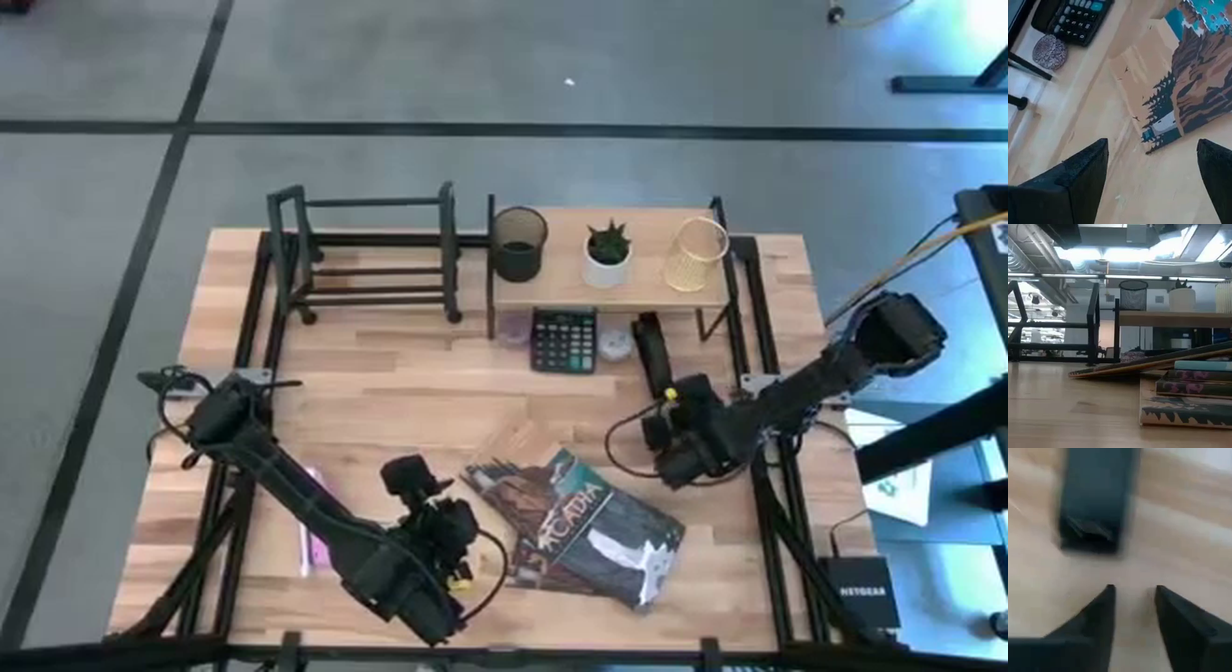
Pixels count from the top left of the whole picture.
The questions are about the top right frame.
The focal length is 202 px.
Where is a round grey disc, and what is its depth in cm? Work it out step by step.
Location: (1049, 51)
Endpoints: (1036, 43), (1064, 62)
Apparent span = sqrt((1064 - 1036)^2 + (62 - 43)^2) = 34 px
Actual span: about 6.4 cm
Depth = focal length * actual span / apparent span = 202 * 6.4 / 34 = 38.0 cm
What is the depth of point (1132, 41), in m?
0.333
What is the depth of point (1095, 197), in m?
0.084
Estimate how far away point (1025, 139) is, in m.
0.383
